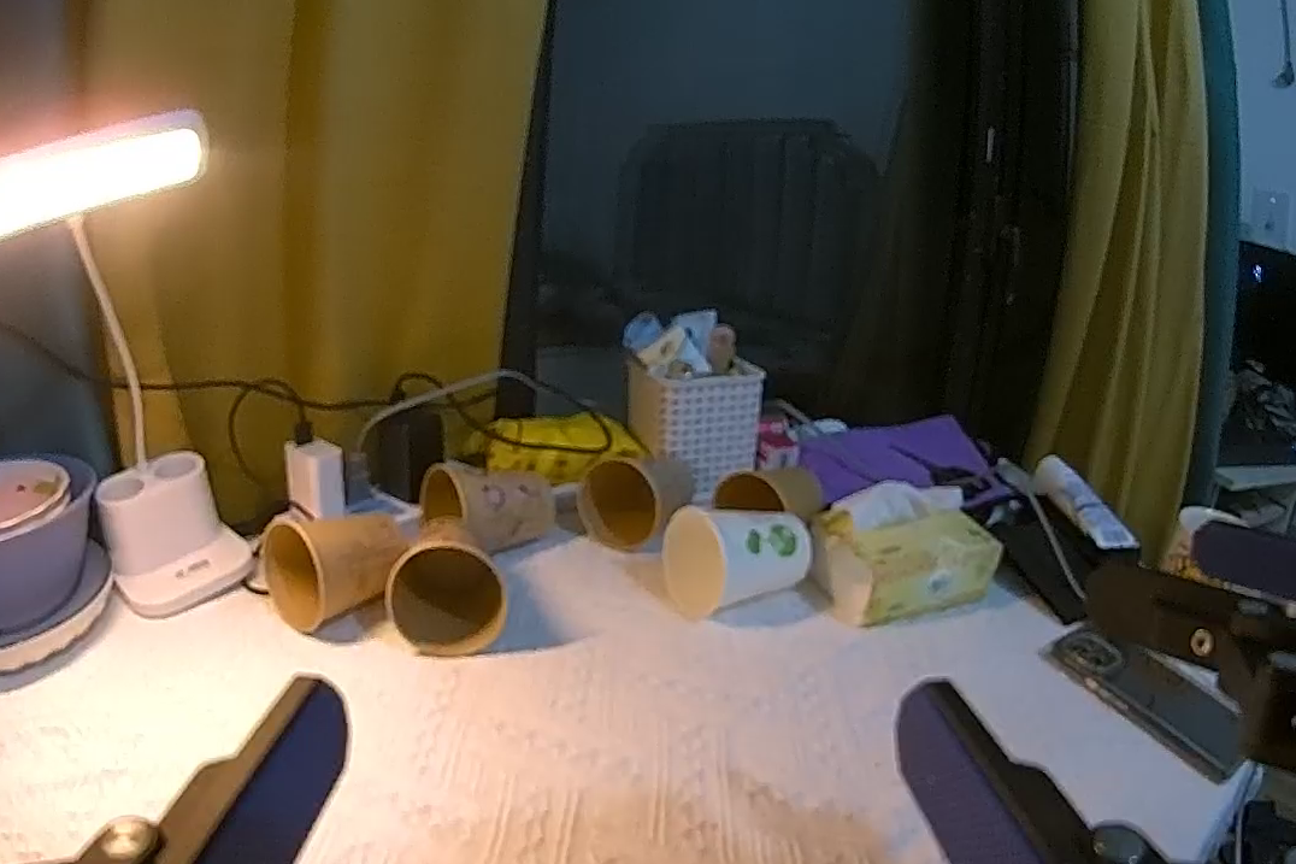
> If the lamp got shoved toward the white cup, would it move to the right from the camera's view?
Yes
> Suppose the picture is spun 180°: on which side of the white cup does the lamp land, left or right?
Right
